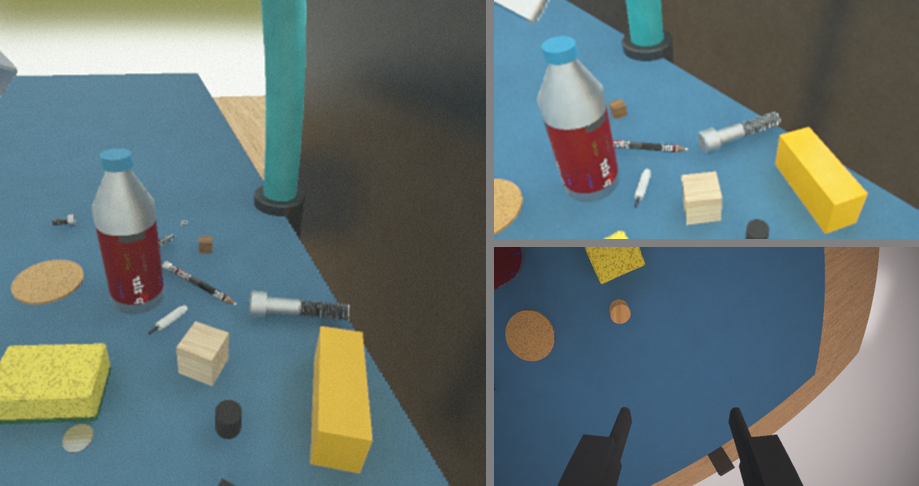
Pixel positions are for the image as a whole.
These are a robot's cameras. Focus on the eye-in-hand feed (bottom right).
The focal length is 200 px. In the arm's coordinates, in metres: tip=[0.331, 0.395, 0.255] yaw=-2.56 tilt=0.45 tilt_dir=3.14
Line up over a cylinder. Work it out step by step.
Cylinder: at (619, 311)
Going straight down, the gripper lands at: (630, 314)
Error right in the picture ≈ -0.015 m
Error up in the picture ≈ 0.006 m
Picture right, in the arm's axes = (cos(yaw), sin(yaw)) = (cos(-2.56), sin(-2.56)) = (-0.836, -0.549)
Picture up, in the arm's axes = (-sin(yaw), cos(yaw)) = (0.549, -0.836)
Move = error right × picture right + error up × picture up = -0.015 × (-0.836, -0.549) + 0.006 × (0.549, -0.836) = (0.016, 0.003) m
Goal = tip + move = (0.331, 0.395) + (0.016, 0.003) = (0.347, 0.398) m
Length of the move = √(0.016² + 0.003²) = 0.016 m
Lined up before moving (within 0.02 m)? 0.016 < 0.02, so yes
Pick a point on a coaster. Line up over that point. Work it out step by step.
Coaster: at (529, 334)
Going straight down, the gripper lands at: (630, 314)
Error right in the picture ≈ -0.158 m
Error up in the picture ≈ -0.003 m
Picture right, in the arm's axes = (cos(yaw), sin(yaw)) = (cos(-2.56), sin(-2.56)) = (-0.836, -0.549)
Picture up, in the arm's axes = (-sin(yaw), cos(yaw)) = (0.549, -0.836)
Move = error right × picture right + error up × picture up = -0.158 × (-0.836, -0.549) + (-0.003) × (0.549, -0.836) = (0.130, 0.089) m
Goal = tip + move = (0.331, 0.395) + (0.130, 0.089) = (0.461, 0.484) m
Length of the move = √(0.130² + 0.089²) = 0.158 m
Lined up before moving (within 0.02 m)? 0.158 ≥ 0.02, so no
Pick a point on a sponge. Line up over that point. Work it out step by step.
Sponge: at (612, 253)
Going straight down, the gripper lands at: (630, 314)
Error right in the picture ≈ -0.016 m
Error up in the picture ≈ 0.086 m
Picture right, in the arm's axes = (cos(yaw), sin(yaw)) = (cos(-2.56), sin(-2.56)) = (-0.836, -0.549)
Picture up, in the arm's axes = (-sin(yaw), cos(yaw)) = (0.549, -0.836)
Move = error right × picture right + error up × picture up = -0.016 × (-0.836, -0.549) + 0.086 × (0.549, -0.836) = (0.061, -0.063) m
Goal = tip + move = (0.331, 0.395) + (0.061, -0.063) = (0.392, 0.332) m
Length of the move = √(0.061² + (-0.063)²) = 0.088 m
Lined up before moving (within 0.02 m)? 0.088 ≥ 0.02, so no
